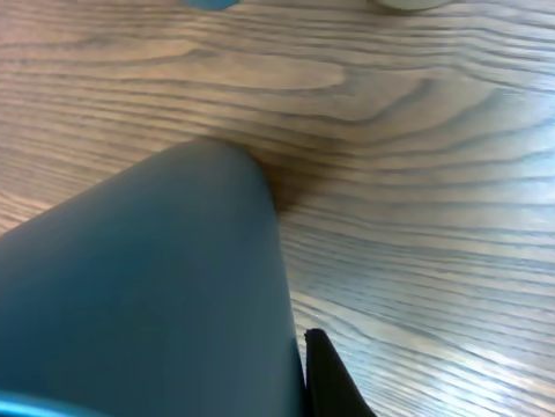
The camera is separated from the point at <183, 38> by 208 mm.
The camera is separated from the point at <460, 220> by 169 mm.
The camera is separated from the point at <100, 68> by 237 mm.
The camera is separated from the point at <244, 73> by 198 mm.
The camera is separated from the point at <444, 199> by 170 mm.
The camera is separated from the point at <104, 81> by 237 mm.
